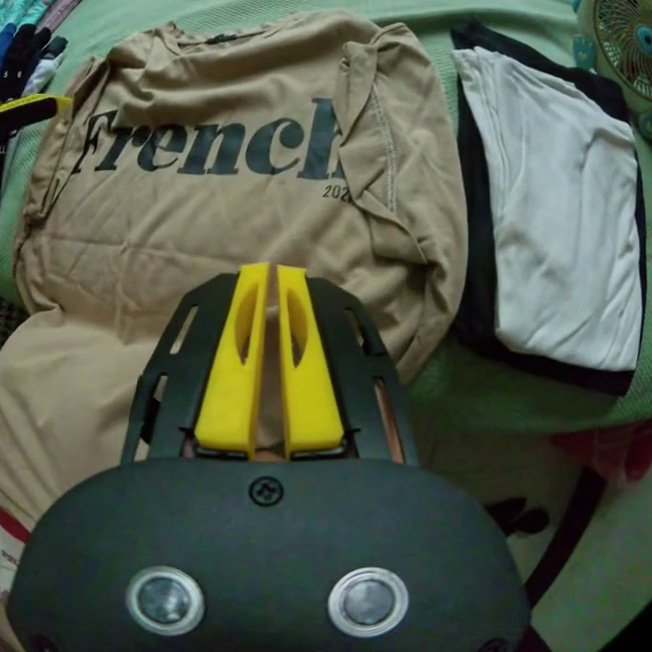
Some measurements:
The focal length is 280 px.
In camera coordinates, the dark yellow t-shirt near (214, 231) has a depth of 10.3 in.
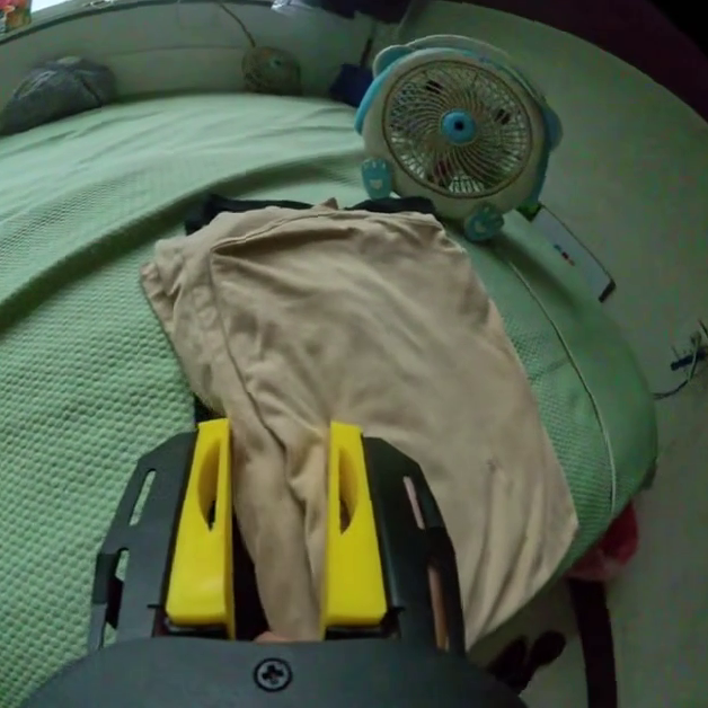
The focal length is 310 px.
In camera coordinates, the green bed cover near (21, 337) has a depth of 8.1 in.
